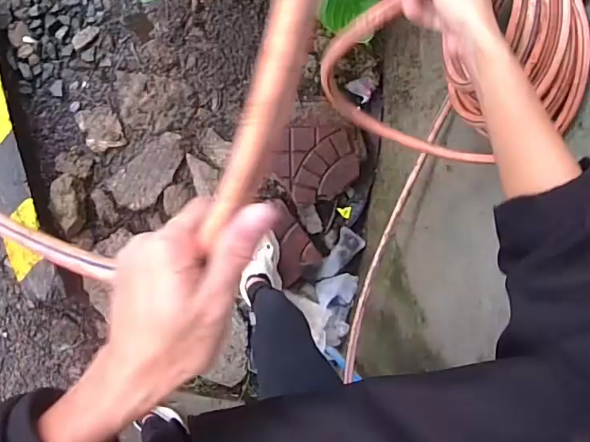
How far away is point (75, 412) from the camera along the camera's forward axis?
0.783 ft

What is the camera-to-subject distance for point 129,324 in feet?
0.769

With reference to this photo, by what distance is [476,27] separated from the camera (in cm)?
35.1

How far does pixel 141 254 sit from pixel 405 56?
991 mm

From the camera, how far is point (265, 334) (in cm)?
86.2

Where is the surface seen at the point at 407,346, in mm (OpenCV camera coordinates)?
(231, 258, 952)

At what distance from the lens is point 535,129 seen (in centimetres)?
33.3

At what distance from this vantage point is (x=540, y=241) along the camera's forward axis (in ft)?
1.038

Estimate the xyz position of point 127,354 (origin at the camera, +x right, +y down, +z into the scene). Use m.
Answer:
(-0.083, 0.071, 0.235)

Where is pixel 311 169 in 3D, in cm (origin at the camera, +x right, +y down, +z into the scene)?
(4.1, -12.3, 118.0)

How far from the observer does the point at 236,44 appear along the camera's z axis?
116.4 cm

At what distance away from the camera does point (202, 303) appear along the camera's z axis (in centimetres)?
22.6

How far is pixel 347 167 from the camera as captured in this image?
3.911 feet

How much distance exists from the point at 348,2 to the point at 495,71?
48.3 cm
